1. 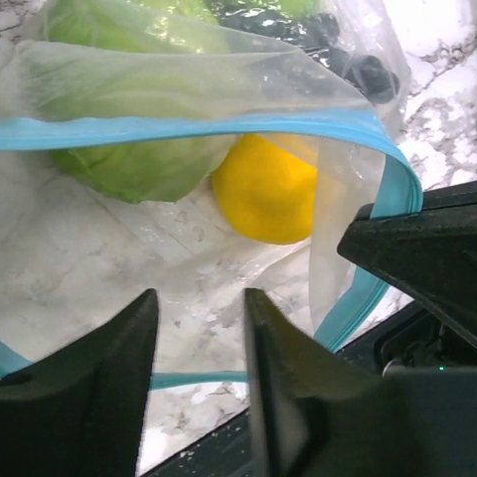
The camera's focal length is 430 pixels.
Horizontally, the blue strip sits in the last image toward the right.
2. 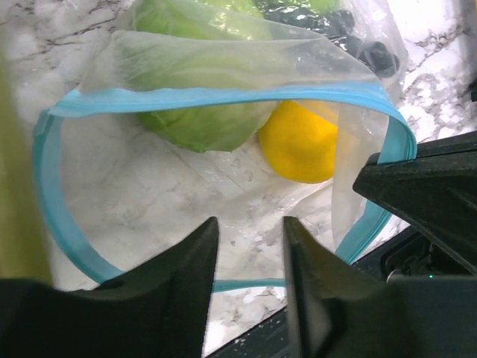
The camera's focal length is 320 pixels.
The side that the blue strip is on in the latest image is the right.
